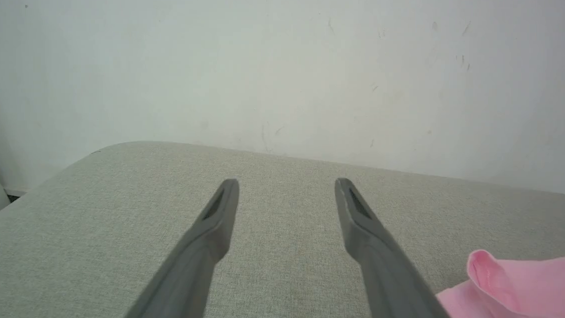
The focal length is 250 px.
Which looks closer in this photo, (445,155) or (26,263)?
(26,263)

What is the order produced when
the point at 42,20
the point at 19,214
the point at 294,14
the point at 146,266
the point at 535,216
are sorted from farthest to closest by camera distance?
the point at 42,20
the point at 294,14
the point at 535,216
the point at 19,214
the point at 146,266

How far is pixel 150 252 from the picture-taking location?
0.236 meters

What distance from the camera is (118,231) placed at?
10.09 inches

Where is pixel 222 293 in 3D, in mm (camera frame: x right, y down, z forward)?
(-49, 110, 205)

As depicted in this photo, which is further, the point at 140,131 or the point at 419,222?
the point at 140,131

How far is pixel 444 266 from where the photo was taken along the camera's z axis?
0.240 metres

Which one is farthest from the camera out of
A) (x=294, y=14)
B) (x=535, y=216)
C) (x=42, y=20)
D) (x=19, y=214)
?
(x=42, y=20)

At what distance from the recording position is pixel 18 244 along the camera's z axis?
0.240 meters

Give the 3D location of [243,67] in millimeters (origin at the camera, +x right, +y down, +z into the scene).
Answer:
(-84, -194, 517)

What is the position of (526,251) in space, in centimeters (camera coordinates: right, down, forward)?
(28.5, 10.9, 26.6)

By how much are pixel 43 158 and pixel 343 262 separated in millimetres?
857

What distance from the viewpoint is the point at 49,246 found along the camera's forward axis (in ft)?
0.782

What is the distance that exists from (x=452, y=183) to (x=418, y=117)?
187 millimetres

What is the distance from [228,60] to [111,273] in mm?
426

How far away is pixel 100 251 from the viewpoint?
23.5 centimetres

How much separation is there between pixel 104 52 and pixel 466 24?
74.0 centimetres

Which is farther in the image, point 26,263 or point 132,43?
point 132,43

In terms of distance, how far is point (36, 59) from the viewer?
1.784ft

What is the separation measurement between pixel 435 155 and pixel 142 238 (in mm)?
609

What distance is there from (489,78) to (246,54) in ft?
1.672

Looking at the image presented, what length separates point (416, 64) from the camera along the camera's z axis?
479 mm

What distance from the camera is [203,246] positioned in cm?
7.4
